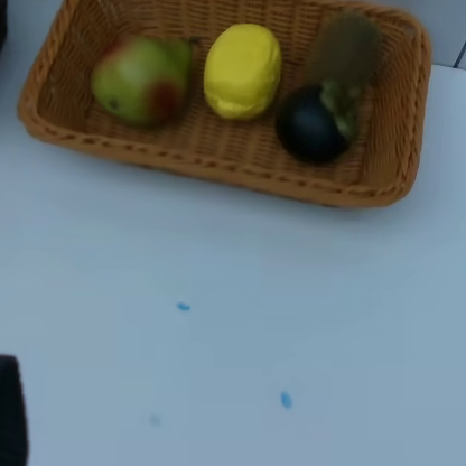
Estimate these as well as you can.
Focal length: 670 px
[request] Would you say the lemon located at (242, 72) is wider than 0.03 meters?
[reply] yes
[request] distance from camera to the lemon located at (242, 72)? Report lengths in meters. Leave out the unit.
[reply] 0.55
